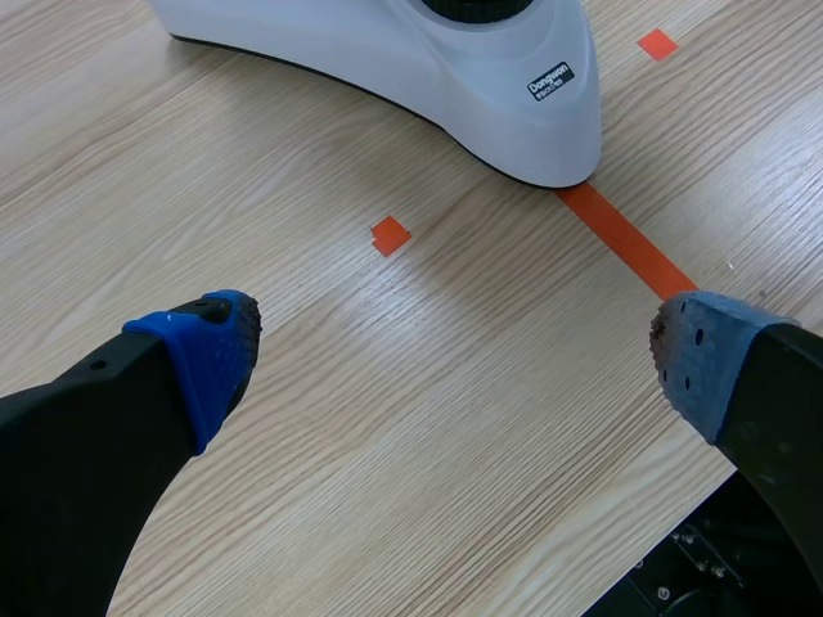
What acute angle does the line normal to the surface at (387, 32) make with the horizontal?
about 44 deg
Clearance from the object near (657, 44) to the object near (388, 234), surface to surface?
about 19.7 cm
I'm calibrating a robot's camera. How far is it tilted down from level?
about 71 deg
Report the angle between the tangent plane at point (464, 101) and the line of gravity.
about 14 deg
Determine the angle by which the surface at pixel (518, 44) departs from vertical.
about 57 deg
